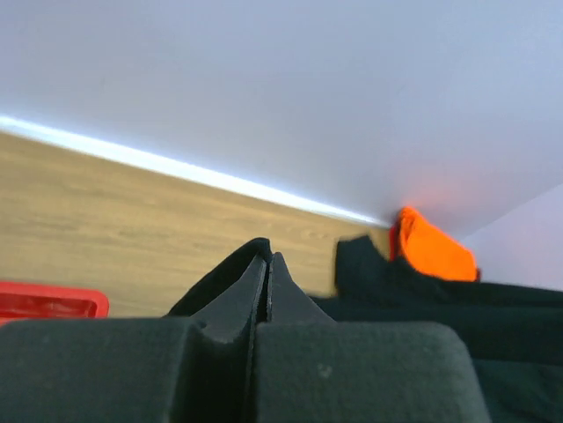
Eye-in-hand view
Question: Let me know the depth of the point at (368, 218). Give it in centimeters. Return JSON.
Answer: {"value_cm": 87}

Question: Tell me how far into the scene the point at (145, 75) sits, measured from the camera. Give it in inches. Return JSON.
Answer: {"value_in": 21}

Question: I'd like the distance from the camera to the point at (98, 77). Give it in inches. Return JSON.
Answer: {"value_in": 20}

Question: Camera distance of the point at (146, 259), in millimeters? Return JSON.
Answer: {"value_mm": 545}

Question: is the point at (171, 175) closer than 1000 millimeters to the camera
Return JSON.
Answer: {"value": true}

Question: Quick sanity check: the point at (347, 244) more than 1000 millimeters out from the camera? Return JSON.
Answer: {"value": false}

